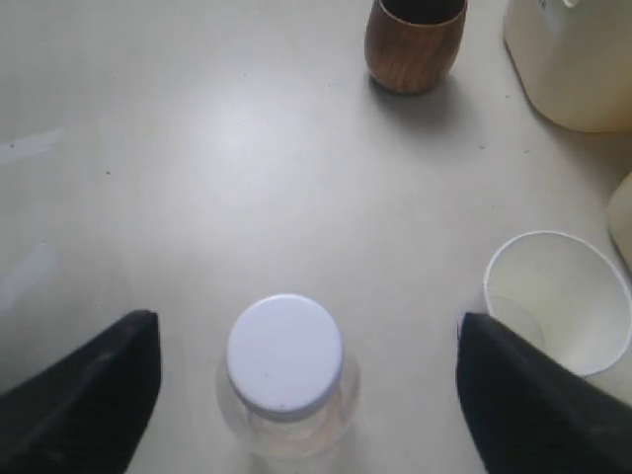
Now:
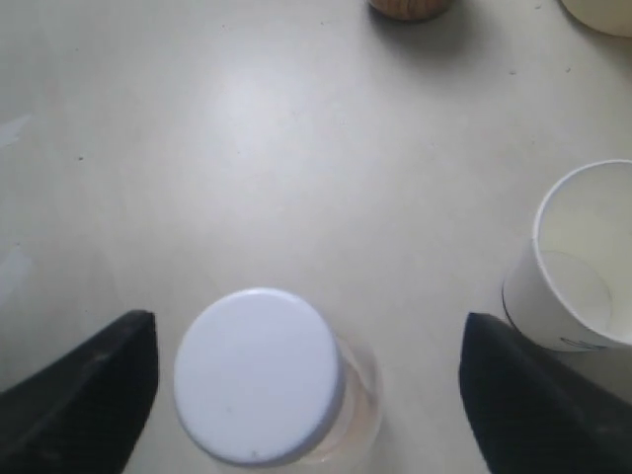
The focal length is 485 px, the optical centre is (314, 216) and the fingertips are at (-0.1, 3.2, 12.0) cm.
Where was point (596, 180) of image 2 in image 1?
[537, 245]
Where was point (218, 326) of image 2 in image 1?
[260, 319]
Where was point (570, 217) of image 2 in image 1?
[515, 271]
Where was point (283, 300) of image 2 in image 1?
[305, 303]
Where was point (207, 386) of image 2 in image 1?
[252, 358]
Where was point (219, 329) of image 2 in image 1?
[260, 320]
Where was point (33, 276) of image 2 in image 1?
[54, 272]
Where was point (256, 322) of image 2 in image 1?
[286, 318]
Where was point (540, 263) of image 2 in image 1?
[488, 305]
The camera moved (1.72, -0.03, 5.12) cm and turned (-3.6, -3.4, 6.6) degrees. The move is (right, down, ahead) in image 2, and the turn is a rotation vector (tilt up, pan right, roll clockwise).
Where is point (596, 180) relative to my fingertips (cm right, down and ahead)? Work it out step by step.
Same point in image 1: (537, 245)
Lens distortion: small
Without the rotation = (537, 245) rotated by (3.6, 3.4, -6.6) degrees = (573, 187)
Shift in x = 573 − 596 = -23 px
Pixels from centre = 573 − 314 = 259 px
Depth = (focal length × move right − pixels from centre × move ahead) / shift = (485 × 1.72 − 259 × 5.12) / (-23) = (834.2 − 1326.08) / (-23) = -491.88 / (-23) = 21.4 cm
Right of the camera ≈ 12.3 cm
Down from the camera ≈ -1.6 cm
Offset = (right, down, depth) − fingertips = (12.3, -1.6, 21.4) − (-0.1, 3.2, 12.0) = (12.4, -4.8, 9.4) cm
Would the fingertips close on that exact spot? no
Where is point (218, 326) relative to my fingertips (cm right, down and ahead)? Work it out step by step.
Same point in image 1: (260, 319)
Lens distortion: small
Without the rotation = (260, 319) rotated by (3.6, 3.4, -6.6) degrees = (300, 291)
Shift in x = 300 − 218 = 82 px
Pixels from centre = 300 − 314 = -14 px
Depth = (focal length × move right − pixels from centre × move ahead) / shift = (485 × 1.72 − (-14) × 5.12) / 82 = (834.2 − (-71.68)) / 82 = 905.88 / 82 = 11.0 cm
Right of the camera = (x − centre x) × depth / focal length = (218 − 314) × 11.0 / 485 = -2.2 cm
Down from the camera = (y − centre y) × depth / focal length = (326 − 216) × 11.0 / 485 = 2.5 cm
Offset = (right, down, depth) − fingertips = (-2.2, 2.5, 11.0) − (-0.1, 3.2, 12.0) = (-2.1, -0.7, -1.0) cm
Would the fingertips close on that exact spot? maybe
